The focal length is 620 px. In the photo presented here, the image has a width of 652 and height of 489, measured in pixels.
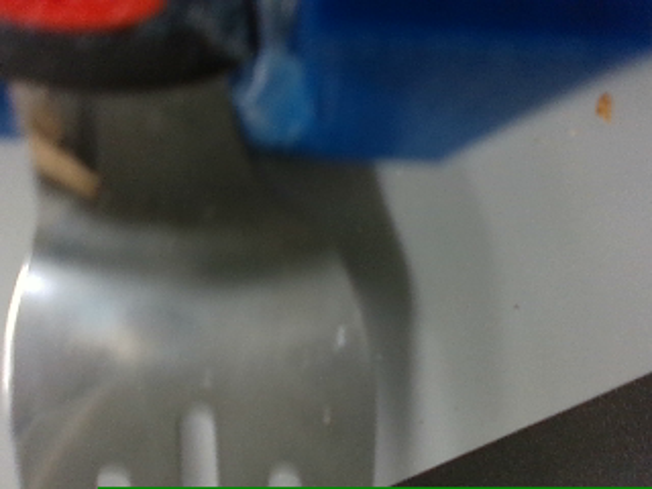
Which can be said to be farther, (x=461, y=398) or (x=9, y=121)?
(x=461, y=398)

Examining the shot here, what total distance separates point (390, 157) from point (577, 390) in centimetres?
5.0

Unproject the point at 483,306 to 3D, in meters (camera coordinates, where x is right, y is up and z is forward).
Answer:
(0.021, -0.009, 0.090)

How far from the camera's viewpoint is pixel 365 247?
0.09 metres

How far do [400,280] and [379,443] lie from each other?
1.25 inches

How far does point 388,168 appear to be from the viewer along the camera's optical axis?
0.263 feet

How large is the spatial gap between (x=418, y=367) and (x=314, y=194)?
0.108ft

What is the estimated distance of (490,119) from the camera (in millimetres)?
76

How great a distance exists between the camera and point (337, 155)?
79 millimetres

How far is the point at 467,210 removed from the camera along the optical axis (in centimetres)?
8.3

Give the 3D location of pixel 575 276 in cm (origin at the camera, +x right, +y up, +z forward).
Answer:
(3.4, -0.5, 8.8)

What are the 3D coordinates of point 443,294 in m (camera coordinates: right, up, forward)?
(0.015, -0.008, 0.089)

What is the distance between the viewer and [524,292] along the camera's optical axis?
0.292ft

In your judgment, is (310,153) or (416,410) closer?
(310,153)

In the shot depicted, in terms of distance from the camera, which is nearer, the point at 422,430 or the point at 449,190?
the point at 449,190

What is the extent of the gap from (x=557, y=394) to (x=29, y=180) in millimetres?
81

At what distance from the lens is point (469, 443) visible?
104 mm

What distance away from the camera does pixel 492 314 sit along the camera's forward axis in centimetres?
9.1

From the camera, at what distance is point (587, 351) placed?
9.4 centimetres
